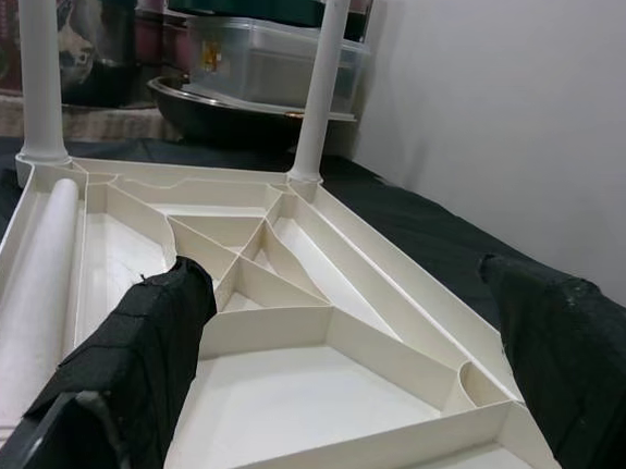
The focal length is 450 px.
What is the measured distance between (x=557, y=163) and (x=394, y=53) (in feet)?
1.176

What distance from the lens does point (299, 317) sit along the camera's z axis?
31.1 centimetres

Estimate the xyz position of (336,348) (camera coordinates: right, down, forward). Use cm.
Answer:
(1.8, 8.4, 32.8)

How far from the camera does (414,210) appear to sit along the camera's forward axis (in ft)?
2.310

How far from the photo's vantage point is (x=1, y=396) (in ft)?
0.627

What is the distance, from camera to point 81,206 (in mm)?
447

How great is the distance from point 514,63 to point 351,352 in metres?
0.534

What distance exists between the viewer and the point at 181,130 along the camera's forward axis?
819 millimetres

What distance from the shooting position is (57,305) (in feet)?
0.886

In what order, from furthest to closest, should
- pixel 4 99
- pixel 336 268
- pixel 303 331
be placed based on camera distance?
pixel 4 99
pixel 336 268
pixel 303 331

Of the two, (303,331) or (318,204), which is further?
(318,204)

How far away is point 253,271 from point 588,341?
0.308 m

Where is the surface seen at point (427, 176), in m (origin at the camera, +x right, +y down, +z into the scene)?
(0.201, -0.101, 0.774)

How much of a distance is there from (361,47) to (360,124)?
145 mm

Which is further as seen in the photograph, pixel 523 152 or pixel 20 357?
pixel 523 152

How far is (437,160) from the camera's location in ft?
2.478

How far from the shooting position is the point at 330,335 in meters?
0.329

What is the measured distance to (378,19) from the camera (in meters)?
0.818

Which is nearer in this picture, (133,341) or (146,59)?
(133,341)

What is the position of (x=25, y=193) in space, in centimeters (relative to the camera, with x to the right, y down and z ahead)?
(-25.7, -3.7, 39.7)

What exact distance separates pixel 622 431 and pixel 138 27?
42.52 inches

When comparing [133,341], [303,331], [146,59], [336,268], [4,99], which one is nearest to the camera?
[133,341]

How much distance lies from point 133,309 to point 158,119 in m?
0.972
